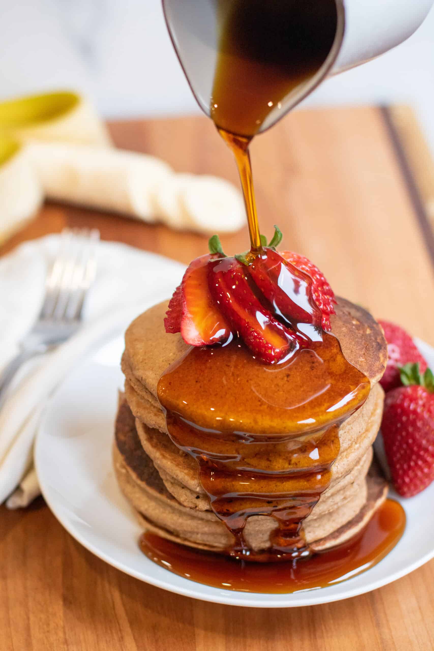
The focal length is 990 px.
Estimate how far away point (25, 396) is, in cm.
43.1
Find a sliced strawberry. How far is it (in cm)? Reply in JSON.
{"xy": [250, 312], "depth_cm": 35.3}
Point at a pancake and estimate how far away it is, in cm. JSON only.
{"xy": [207, 522], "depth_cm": 37.0}
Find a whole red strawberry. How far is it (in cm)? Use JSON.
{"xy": [398, 354], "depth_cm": 42.2}
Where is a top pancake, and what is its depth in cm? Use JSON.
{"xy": [171, 348], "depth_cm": 37.2}
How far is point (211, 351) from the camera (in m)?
0.36
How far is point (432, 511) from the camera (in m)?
0.38
